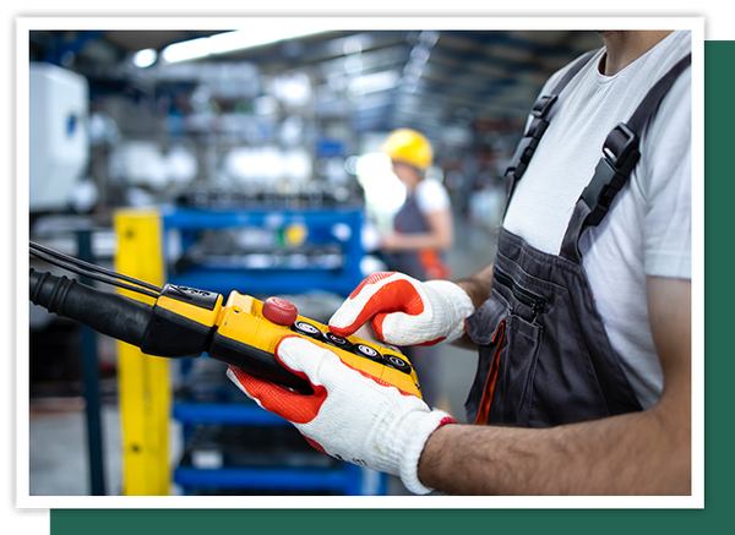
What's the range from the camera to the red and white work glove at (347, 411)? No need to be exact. 777 millimetres
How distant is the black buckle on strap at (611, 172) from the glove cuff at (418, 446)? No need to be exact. 350 millimetres
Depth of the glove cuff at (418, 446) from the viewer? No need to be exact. 737 millimetres
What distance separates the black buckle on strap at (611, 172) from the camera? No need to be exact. 704 millimetres
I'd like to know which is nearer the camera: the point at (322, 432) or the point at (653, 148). the point at (653, 148)
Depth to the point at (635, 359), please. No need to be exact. 749 millimetres
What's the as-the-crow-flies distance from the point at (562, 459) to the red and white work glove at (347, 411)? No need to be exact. 236 millimetres
